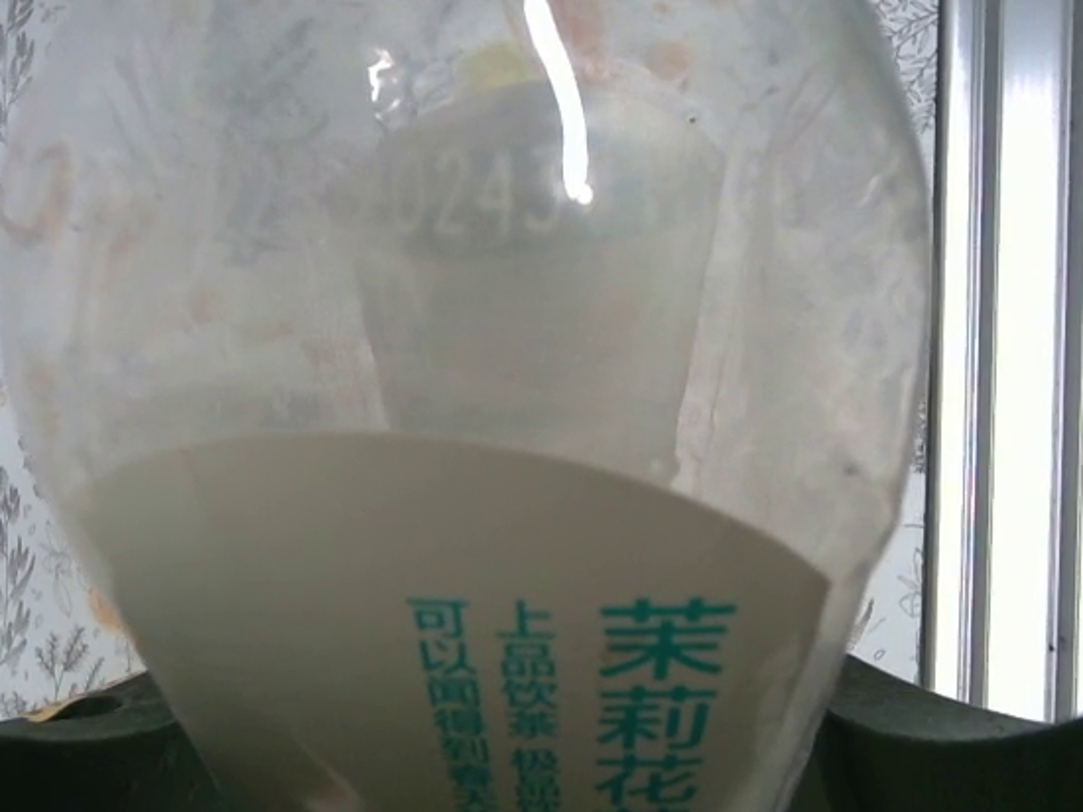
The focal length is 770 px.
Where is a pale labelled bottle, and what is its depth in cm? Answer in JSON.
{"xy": [442, 326], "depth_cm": 28.7}
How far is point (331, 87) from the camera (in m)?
0.302
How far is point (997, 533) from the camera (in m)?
0.291
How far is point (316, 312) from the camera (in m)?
0.287
